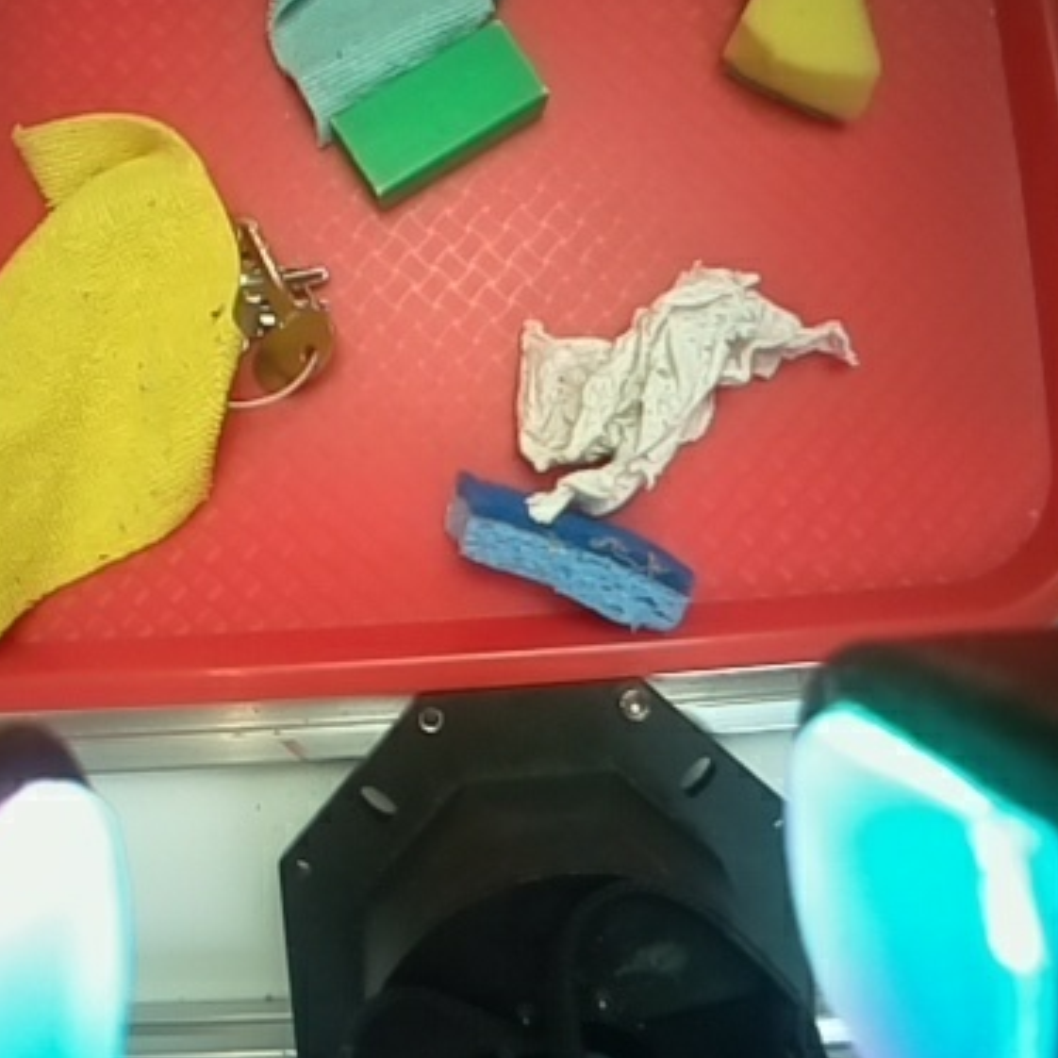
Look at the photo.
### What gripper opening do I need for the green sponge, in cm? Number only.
3.5

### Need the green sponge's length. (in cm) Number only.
6.6

